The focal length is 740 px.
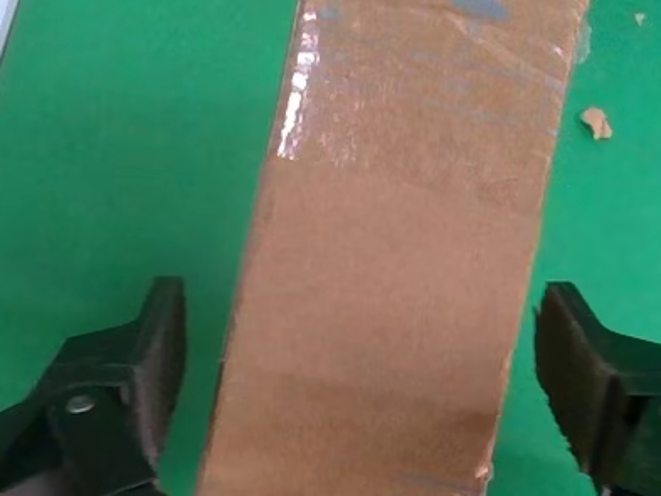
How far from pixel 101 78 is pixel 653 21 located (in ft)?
0.941

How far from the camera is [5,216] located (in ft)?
1.256

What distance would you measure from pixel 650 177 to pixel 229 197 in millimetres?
214

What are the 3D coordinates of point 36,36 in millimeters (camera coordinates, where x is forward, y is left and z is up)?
(393, 157, 113)

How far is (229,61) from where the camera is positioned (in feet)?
1.266

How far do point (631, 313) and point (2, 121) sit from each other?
0.340 meters

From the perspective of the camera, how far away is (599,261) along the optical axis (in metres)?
0.371

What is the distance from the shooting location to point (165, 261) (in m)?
0.376

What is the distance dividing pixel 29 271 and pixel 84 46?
0.402 ft

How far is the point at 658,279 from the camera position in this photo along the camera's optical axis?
1.210 ft

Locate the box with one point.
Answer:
(412, 253)

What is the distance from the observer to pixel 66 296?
377 mm

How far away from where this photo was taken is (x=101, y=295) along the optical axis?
37.6cm

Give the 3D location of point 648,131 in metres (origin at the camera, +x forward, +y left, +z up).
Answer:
(0.376, -0.161, 0.059)

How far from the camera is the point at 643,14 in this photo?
380mm
